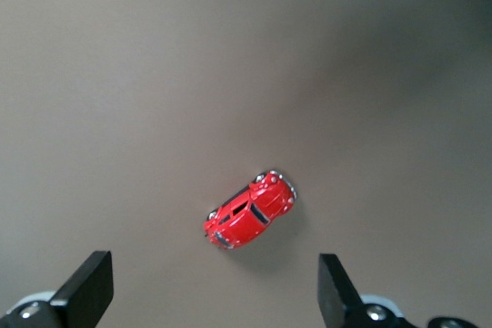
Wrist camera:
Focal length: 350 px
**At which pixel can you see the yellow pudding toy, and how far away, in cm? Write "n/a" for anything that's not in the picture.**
n/a

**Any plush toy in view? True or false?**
false

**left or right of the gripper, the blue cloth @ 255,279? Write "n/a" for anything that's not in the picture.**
n/a

